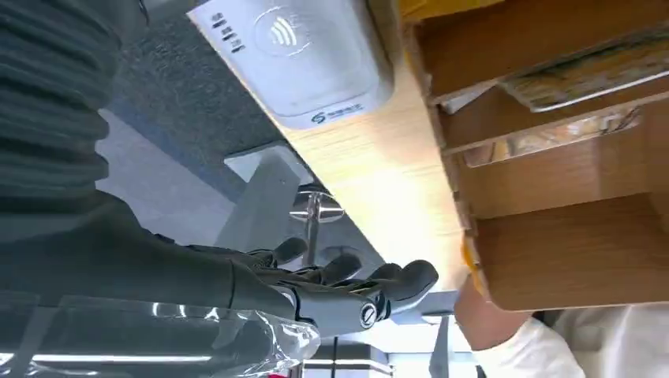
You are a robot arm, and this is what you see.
Query: Tell me the distance from the camera to the point at 539,228. (in inches) Leave out the unit.
Result: 8.5
Query: What's the camera depth reading for the point at 323,101 in inches? Leave out the unit.
Result: 8.8
Query: Depth ordering question: the point at 143,118 in front of the point at 446,328 relative to the camera? Answer yes or no.
Result: Yes
Query: How much farther than the point at 621,296 is the point at 128,72 from the camera in inches? Leave out the unit.
Result: 37.8
Query: Camera distance of the point at 609,153 in inches? Leave out the unit.
Result: 7.6
